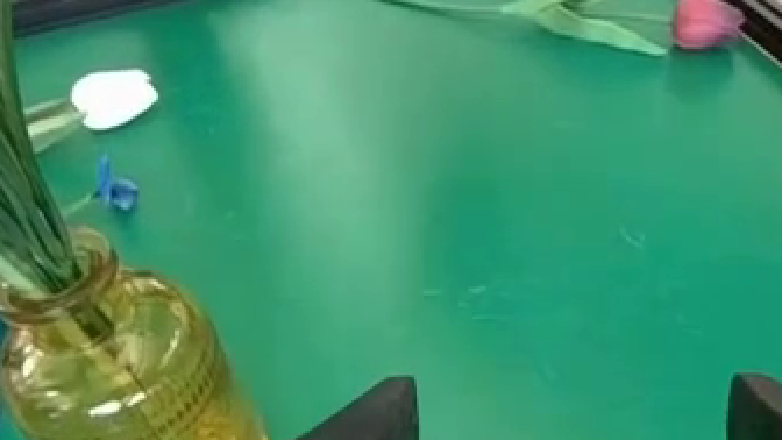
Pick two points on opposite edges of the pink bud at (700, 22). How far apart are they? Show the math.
Physical size ≈ 4.5 cm
Edge pixels: (673, 22), (743, 22)
Apparent size = 743 - 673 = 70 px
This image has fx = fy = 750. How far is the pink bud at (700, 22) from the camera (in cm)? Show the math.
Distance = focal length × physical size / apparent size = 750 × 4.5 / 70 = 48.2 cm
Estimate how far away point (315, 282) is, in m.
0.36
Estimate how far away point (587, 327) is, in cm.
34.0
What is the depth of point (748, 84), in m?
0.46
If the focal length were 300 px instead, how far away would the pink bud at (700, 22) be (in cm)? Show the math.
Distance = focal length × physical size / apparent size = 300 × 4.5 / 70 = 19.3 cm
